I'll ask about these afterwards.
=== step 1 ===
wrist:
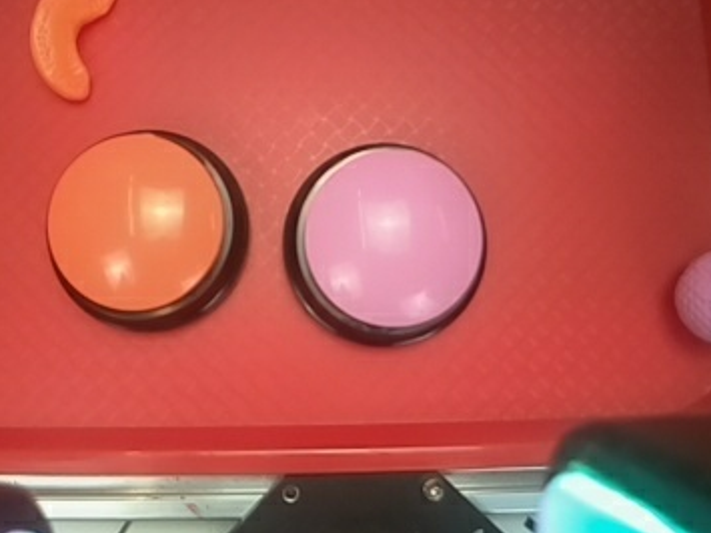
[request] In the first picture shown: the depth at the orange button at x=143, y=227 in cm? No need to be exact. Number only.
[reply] 26
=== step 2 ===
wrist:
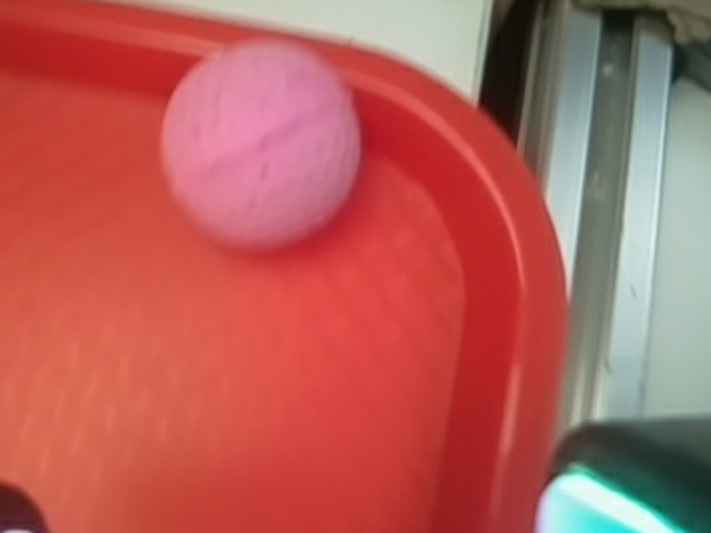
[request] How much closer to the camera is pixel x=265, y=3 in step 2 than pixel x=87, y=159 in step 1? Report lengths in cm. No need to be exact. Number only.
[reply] 8
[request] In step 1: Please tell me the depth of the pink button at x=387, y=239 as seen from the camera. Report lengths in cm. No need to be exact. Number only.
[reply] 27
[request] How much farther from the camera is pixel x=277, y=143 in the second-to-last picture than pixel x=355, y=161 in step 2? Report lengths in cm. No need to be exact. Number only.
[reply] 17
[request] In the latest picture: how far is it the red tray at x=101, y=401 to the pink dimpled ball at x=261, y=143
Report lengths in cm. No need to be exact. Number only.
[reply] 7
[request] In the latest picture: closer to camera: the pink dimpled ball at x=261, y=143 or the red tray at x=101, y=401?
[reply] pink dimpled ball
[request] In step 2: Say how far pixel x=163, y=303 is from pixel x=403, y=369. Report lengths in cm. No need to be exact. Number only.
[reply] 6
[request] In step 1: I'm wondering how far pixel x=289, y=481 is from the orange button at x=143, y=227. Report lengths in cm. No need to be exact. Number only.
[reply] 12
